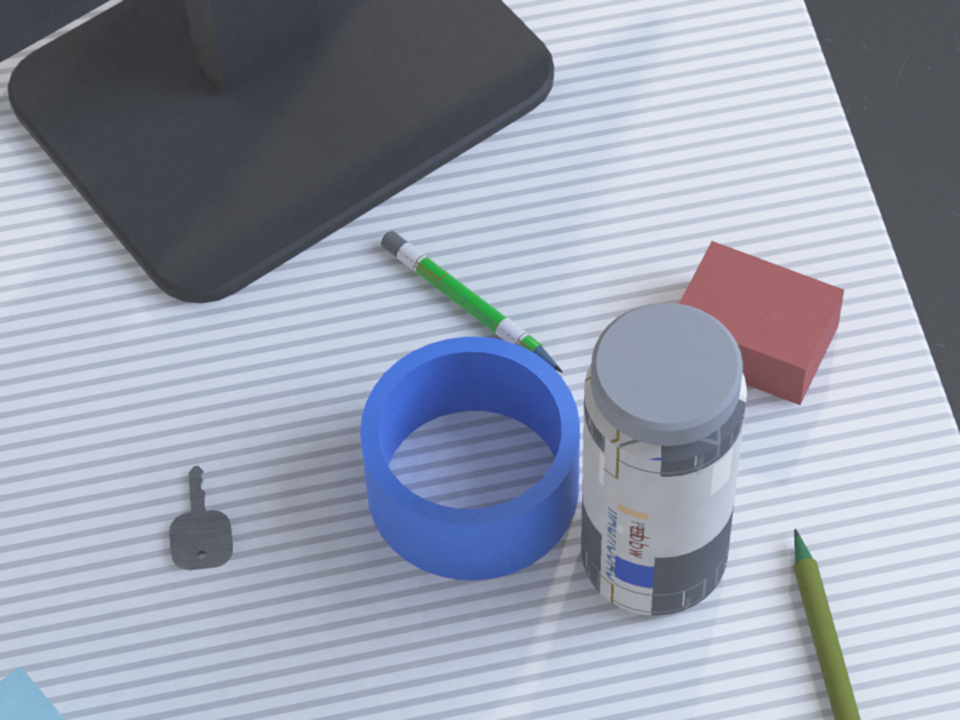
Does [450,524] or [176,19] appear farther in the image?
[176,19]

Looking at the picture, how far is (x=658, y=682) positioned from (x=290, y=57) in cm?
36.0

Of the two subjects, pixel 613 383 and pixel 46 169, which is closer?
pixel 613 383

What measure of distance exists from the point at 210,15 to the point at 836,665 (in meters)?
0.404

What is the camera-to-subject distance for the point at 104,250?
1240 millimetres

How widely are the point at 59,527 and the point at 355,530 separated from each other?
12.7 centimetres

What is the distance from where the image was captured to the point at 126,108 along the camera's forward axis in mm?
1271

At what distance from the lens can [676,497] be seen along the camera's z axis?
1045 mm

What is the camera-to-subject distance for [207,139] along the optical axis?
49.62 inches

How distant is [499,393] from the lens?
46.24 inches

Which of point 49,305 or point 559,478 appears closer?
point 559,478

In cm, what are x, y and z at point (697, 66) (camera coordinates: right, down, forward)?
(10.3, -13.9, 129.0)

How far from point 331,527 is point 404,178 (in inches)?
7.06

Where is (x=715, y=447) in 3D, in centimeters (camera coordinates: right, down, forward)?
(8.9, 3.3, 102.4)

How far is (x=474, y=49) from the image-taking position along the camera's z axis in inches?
50.60

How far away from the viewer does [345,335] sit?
3.979ft

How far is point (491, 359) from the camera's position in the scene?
3.782 ft

